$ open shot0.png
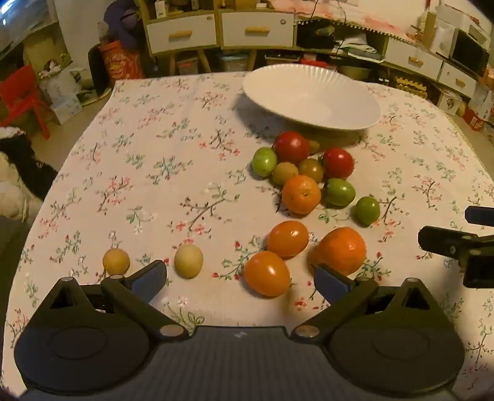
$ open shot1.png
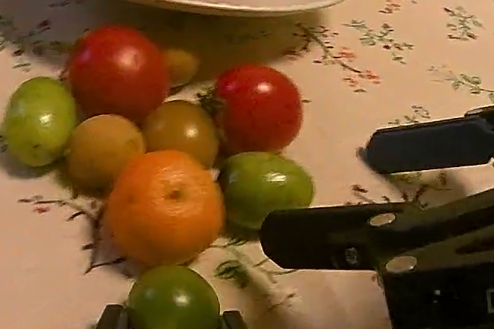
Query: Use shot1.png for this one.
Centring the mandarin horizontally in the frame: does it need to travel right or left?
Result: Right.
